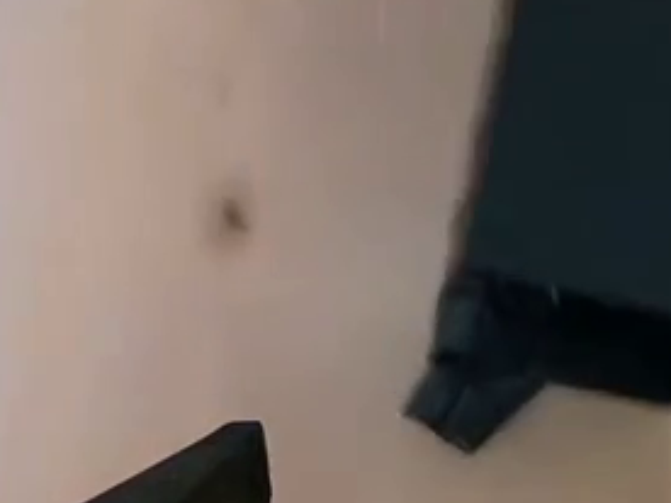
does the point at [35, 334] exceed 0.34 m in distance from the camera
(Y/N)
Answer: N
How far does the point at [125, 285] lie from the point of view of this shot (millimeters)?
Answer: About 168 mm
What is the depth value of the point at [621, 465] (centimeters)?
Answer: About 15.2 cm
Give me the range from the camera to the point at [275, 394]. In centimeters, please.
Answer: About 16.1 cm
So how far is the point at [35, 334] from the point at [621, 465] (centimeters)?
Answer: About 12.2 cm
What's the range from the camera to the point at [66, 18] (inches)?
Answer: About 7.1 in
